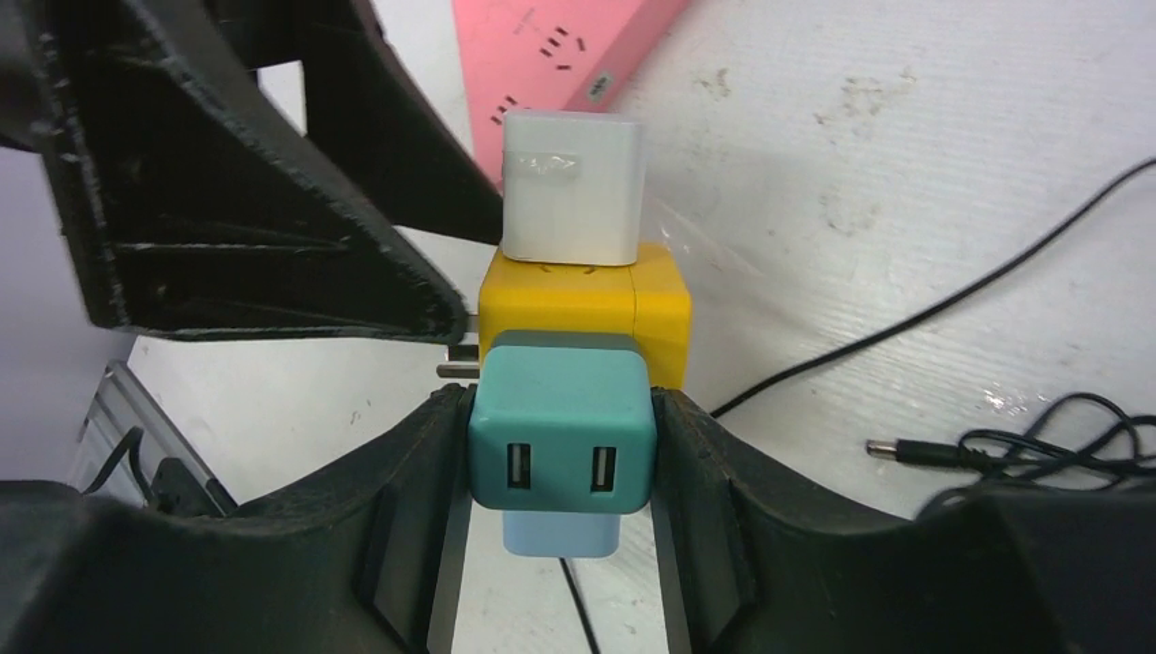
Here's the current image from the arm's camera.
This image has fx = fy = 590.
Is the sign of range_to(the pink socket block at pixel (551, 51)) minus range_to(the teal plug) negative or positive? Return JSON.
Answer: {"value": "positive"}
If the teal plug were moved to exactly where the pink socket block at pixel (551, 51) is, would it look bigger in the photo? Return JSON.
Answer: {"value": "no"}
